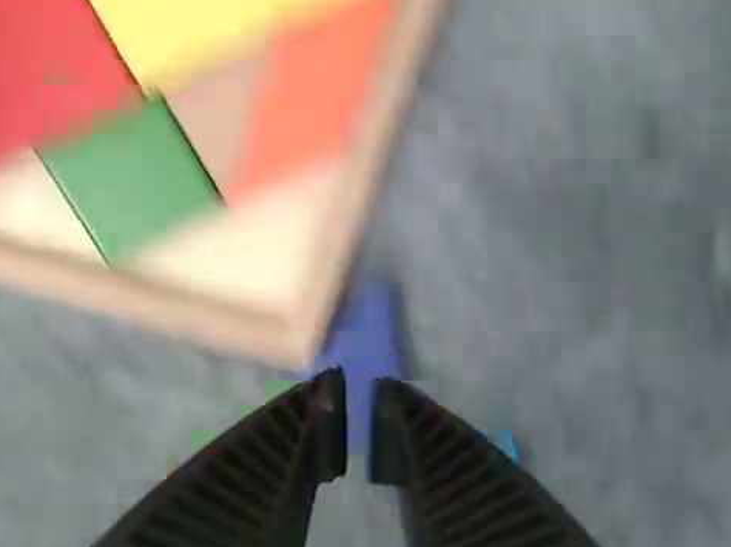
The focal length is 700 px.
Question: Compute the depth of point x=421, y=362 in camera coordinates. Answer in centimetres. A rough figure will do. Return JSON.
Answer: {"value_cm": 21}

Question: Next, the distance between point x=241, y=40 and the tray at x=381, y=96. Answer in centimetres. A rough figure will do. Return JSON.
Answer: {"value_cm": 4}

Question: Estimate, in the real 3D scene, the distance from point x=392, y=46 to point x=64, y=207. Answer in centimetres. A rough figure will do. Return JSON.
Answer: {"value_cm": 10}

